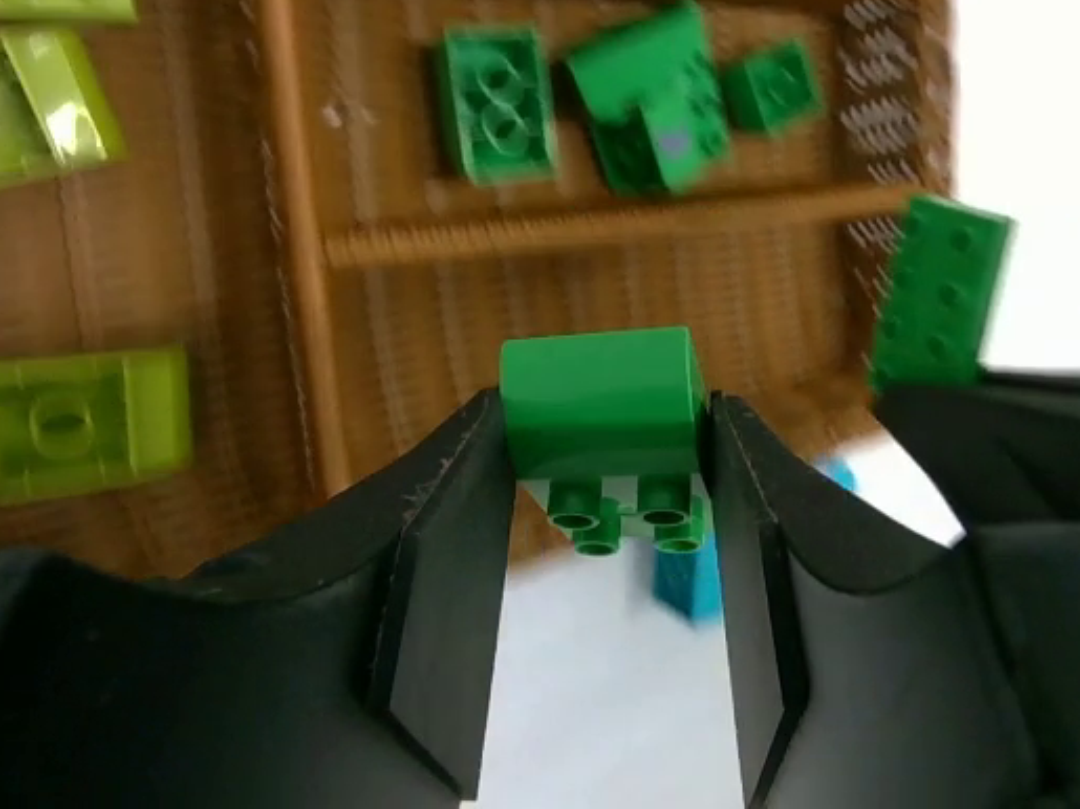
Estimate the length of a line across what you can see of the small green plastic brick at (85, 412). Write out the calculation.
True size ≈ 3.5 cm
Edges: (81, 357), (91, 490)
Size in pixels = √((91 - 81)² + (490 - 357)²) = 133 px
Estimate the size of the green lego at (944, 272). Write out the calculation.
True size ≈ 5.1 cm
Edges: (920, 381), (960, 205)
Size in pixels = √((960 - 920)² + (381 - 205)²) = 180 px
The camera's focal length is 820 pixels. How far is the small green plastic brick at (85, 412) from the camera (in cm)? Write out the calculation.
Depth = focal length × true size / size in pixels = 820 × 3.5 / 133 = 21.6 cm
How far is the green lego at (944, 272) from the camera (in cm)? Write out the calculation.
Depth = focal length × true size / size in pixels = 820 × 5.1 / 180 = 23.2 cm
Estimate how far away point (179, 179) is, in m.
0.238
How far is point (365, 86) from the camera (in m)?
0.266
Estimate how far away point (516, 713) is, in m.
0.332
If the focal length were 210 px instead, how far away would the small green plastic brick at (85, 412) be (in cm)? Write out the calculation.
Depth = focal length × true size / size in pixels = 210 × 3.5 / 133 = 5.5 cm
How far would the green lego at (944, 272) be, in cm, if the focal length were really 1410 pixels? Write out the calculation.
Depth = focal length × true size / size in pixels = 1410 × 5.1 / 180 = 39.9 cm
